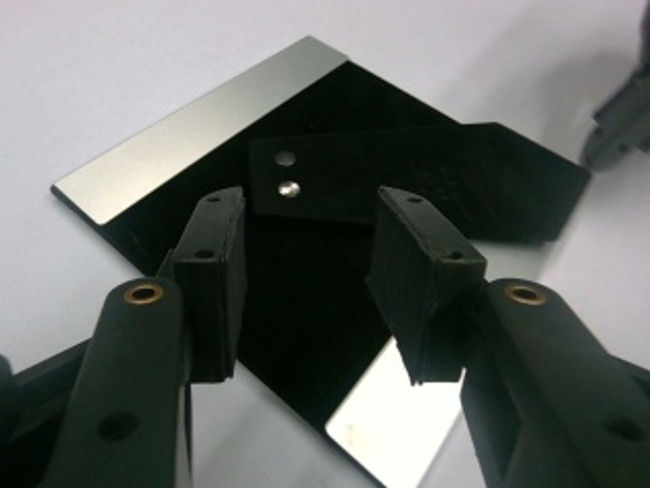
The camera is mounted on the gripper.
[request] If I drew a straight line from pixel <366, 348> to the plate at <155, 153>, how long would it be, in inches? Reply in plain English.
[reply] The distance of pixel <366, 348> from the plate at <155, 153> is about 4.7 inches.
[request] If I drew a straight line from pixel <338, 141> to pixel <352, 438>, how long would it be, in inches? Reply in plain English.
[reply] The distance of pixel <338, 141> from pixel <352, 438> is about 4.7 inches.
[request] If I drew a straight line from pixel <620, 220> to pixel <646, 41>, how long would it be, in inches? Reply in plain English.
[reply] The distance of pixel <620, 220> from pixel <646, 41> is about 3.0 inches.
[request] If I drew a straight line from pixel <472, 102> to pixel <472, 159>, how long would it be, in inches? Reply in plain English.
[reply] The distance of pixel <472, 102> from pixel <472, 159> is about 2.6 inches.
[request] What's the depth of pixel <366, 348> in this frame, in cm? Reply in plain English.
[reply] The camera is separated from pixel <366, 348> by 15.0 centimeters.
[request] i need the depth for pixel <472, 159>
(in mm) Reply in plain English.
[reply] Pixel <472, 159> appears at a camera distance of 200 millimeters.
